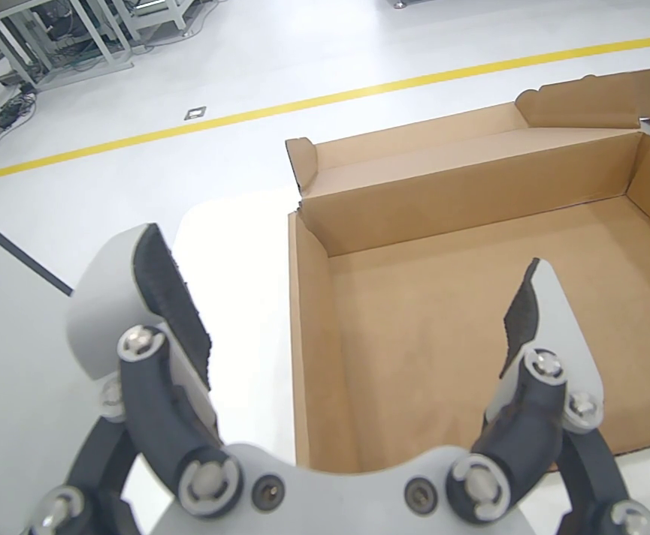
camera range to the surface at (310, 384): 21.6 cm
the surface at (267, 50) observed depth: 258.6 cm
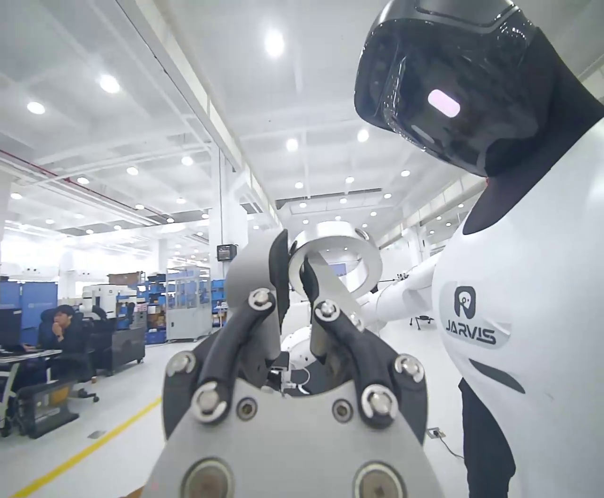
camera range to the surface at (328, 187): 770.8 cm
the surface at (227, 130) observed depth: 518.1 cm
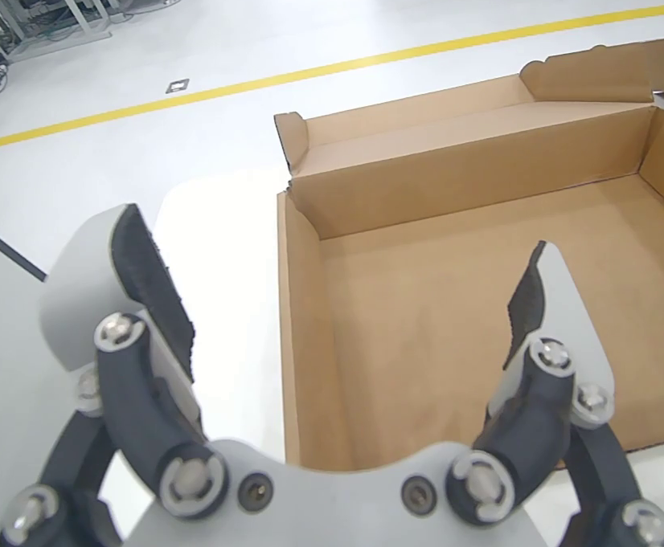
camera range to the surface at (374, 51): 193.6 cm
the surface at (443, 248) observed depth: 32.2 cm
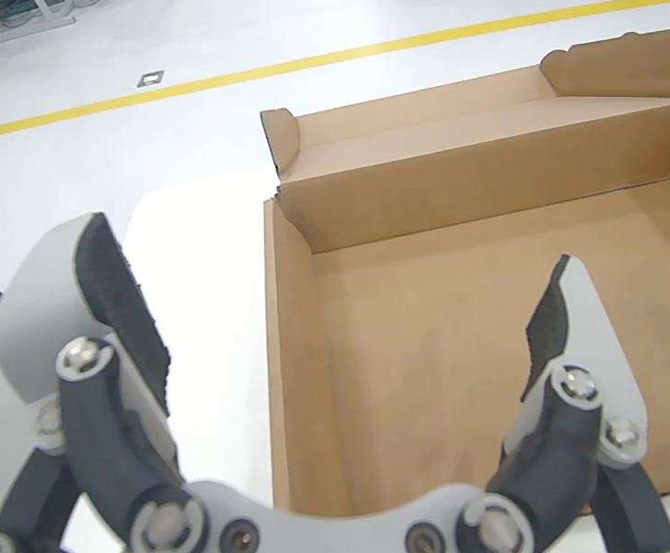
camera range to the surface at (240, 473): 26.9 cm
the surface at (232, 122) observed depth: 175.7 cm
